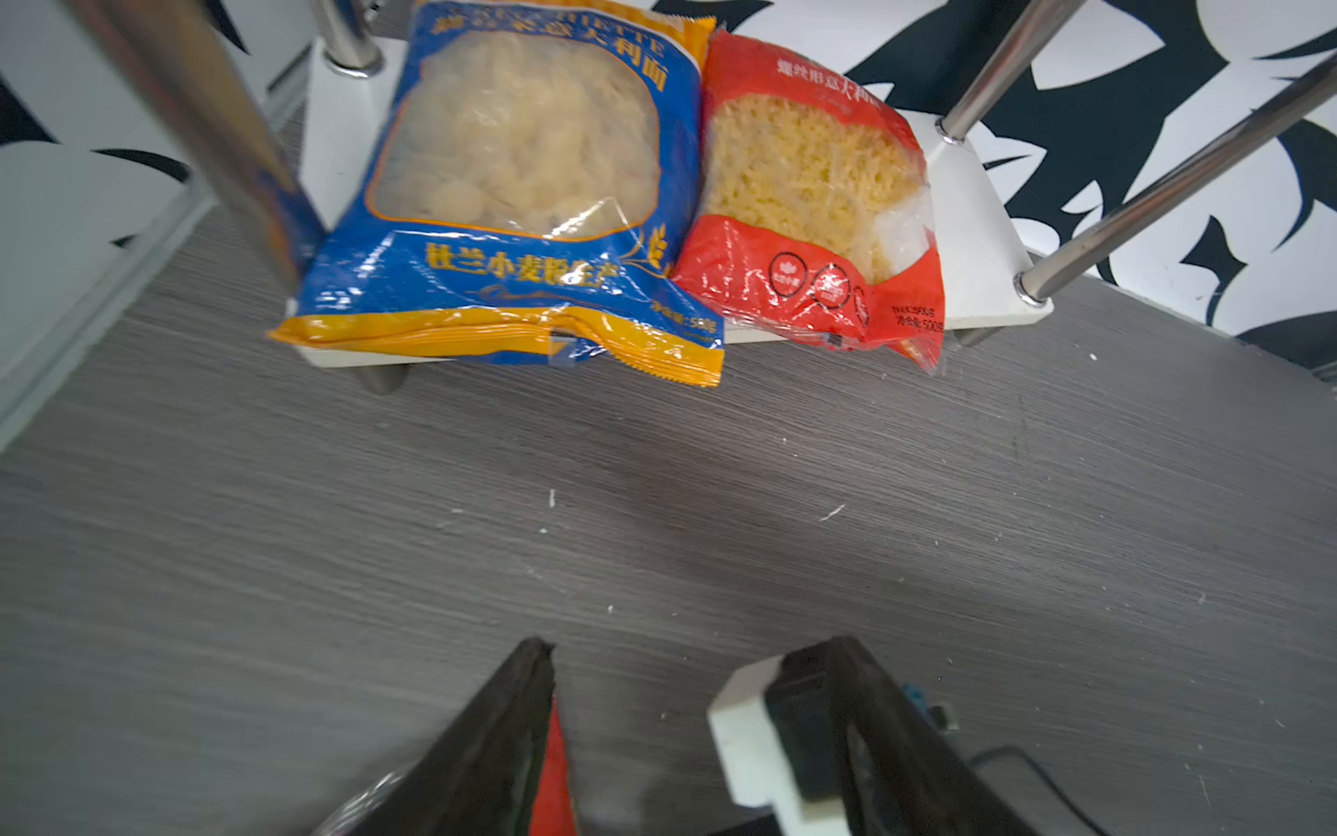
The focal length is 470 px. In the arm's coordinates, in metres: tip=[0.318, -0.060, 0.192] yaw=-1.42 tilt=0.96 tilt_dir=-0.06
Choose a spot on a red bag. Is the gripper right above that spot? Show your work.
Red bag: at (810, 253)
Spot straight below the gripper: (586, 657)
Offset right in the picture ≈ 0.089 m
Offset up in the picture ≈ 0.180 m
Picture right, in the arm's axes = (cos(yaw), sin(yaw)) = (cos(-1.42), sin(-1.42)) = (0.150, -0.989)
Picture up, in the arm's axes = (-sin(yaw), cos(yaw)) = (0.989, 0.150)
Move = offset right * picture right + offset up * picture up = 0.089 * (0.150, -0.989) + 0.180 * (0.989, 0.150) = (0.191, -0.061) m
Goal = tip + move = (0.318, -0.060) + (0.191, -0.061) = (0.509, -0.121) m
Distance to move = sqrt(0.191^2 + (-0.061)^2) = 0.201 m
Lined up (within 0.02 m)? 0.201 >= 0.02, so no
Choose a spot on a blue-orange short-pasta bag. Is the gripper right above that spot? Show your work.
Blue-orange short-pasta bag: at (503, 245)
Spot straight below the gripper: (586, 657)
Offset right in the picture ≈ -0.059 m
Offset up in the picture ≈ 0.144 m
Picture right, in the arm's axes = (cos(yaw), sin(yaw)) = (cos(-1.42), sin(-1.42)) = (0.150, -0.989)
Picture up, in the arm's axes = (-sin(yaw), cos(yaw)) = (0.989, 0.150)
Move = offset right * picture right + offset up * picture up = -0.059 * (0.150, -0.989) + 0.144 * (0.989, 0.150) = (0.134, 0.080) m
Goal = tip + move = (0.318, -0.060) + (0.134, 0.080) = (0.452, 0.020) m
Distance to move = sqrt(0.134^2 + 0.080^2) = 0.156 m
Lined up (within 0.02 m)? 0.156 >= 0.02, so no
